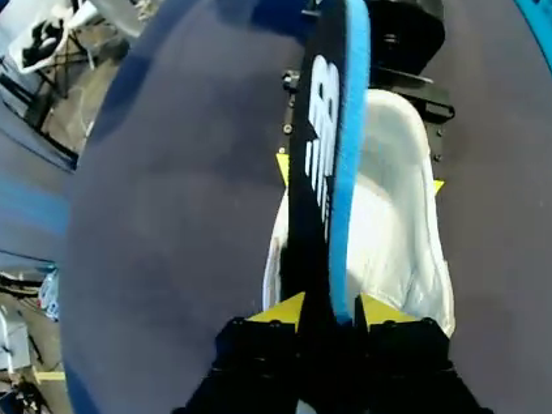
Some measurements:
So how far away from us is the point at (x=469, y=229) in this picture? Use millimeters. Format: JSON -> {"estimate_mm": 196}
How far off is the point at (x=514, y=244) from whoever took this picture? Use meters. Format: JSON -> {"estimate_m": 0.182}
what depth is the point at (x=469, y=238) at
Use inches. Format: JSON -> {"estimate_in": 7.6}
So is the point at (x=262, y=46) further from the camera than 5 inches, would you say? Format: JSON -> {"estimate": true}
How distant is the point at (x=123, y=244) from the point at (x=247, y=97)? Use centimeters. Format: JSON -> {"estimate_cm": 19.6}
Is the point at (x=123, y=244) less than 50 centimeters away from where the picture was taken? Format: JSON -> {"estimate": true}
